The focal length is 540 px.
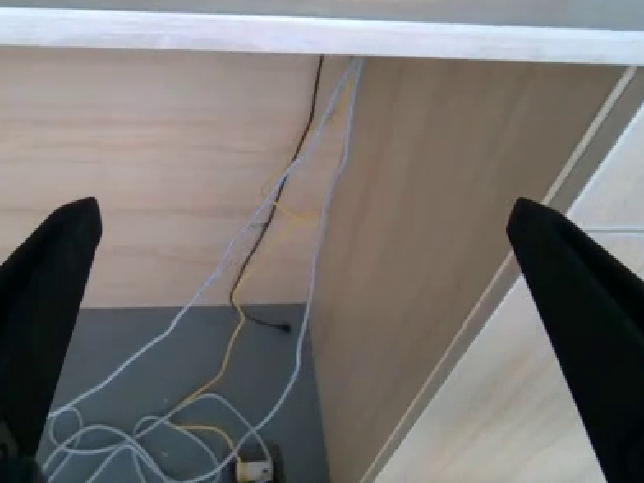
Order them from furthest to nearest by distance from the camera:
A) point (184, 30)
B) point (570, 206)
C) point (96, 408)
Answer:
1. point (96, 408)
2. point (570, 206)
3. point (184, 30)

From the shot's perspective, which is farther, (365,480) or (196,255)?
(196,255)

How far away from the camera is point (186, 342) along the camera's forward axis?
1140 mm

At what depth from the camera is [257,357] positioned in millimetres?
1142

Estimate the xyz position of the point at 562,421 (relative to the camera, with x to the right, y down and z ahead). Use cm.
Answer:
(28.9, 21.9, 68.8)

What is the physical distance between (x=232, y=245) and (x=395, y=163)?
0.483m

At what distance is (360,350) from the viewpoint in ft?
2.752

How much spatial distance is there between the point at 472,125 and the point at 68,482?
929 millimetres

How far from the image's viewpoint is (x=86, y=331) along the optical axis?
1.128m

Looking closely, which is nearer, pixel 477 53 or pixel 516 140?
pixel 477 53

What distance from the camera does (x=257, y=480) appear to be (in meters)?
1.003

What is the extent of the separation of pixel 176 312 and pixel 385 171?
0.659 metres

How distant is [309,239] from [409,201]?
461 millimetres

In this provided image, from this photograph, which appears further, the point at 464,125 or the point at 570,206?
the point at 464,125

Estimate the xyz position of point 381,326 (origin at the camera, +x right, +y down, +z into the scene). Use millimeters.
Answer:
(79, 117, 745)

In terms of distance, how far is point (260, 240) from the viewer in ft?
3.515

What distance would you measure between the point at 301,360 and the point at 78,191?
1.851 ft

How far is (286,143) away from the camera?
90.1cm

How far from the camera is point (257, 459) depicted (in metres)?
1.027

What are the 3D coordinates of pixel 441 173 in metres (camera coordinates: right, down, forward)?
(0.120, -0.068, 0.568)

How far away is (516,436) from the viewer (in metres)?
0.715

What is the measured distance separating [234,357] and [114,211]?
396 millimetres

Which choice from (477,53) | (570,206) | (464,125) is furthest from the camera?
(464,125)
